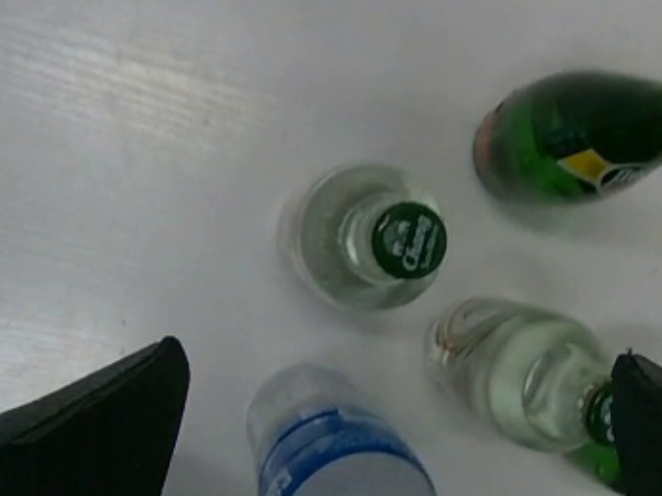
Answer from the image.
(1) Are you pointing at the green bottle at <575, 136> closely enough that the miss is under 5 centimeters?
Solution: No.
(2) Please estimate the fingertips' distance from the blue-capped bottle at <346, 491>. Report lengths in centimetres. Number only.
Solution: 11.8
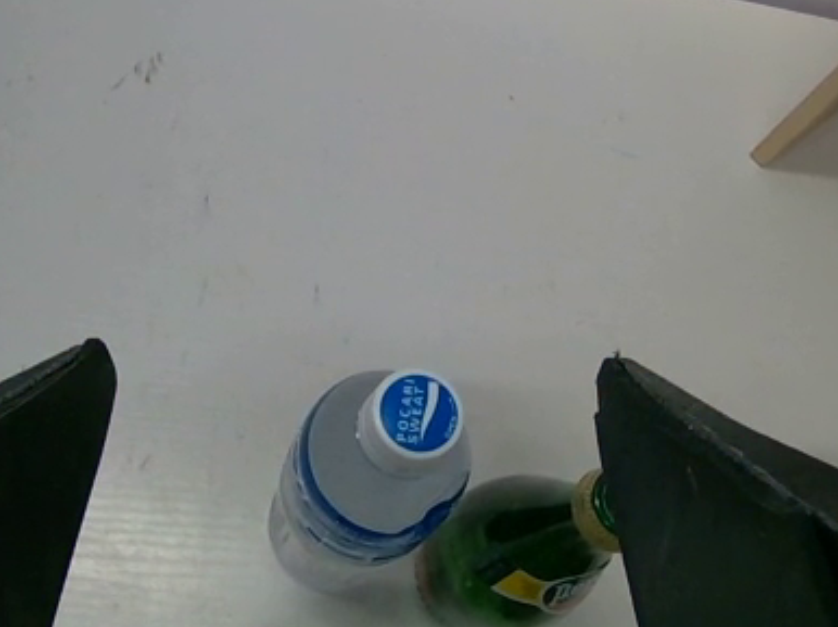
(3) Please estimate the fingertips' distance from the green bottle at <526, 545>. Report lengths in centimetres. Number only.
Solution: 20.8
